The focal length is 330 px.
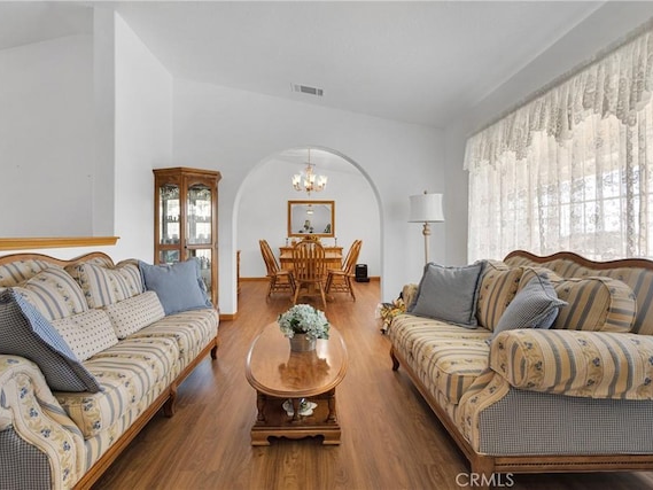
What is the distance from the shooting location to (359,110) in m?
4.39

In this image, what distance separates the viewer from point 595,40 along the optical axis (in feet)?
7.15

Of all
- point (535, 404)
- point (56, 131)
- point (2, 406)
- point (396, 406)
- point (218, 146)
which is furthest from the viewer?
point (218, 146)

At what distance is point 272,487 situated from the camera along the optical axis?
56.9 inches

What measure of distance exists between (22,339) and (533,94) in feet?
11.2

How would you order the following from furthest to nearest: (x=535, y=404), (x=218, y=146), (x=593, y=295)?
(x=218, y=146), (x=593, y=295), (x=535, y=404)

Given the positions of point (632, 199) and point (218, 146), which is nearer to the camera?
point (632, 199)

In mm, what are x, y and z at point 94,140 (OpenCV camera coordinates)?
(-2115, -950, 2953)

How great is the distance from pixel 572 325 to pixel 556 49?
2.08 metres

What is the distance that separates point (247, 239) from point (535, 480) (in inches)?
281

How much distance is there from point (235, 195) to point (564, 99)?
11.4 feet

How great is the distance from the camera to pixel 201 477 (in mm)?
1492

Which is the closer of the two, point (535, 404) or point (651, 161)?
point (535, 404)

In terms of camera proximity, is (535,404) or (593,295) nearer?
(535,404)

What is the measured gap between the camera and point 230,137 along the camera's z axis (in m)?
4.34

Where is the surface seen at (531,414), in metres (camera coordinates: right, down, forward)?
(0.83, 0.69, 1.38)

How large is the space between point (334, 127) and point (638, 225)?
11.1 feet

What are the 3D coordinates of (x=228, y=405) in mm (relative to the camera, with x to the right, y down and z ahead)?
(-643, 1052, 2154)

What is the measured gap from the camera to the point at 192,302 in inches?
112

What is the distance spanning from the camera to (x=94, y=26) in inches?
116

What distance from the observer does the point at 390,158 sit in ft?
14.8

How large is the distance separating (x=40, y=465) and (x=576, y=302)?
228cm

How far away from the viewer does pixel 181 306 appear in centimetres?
276
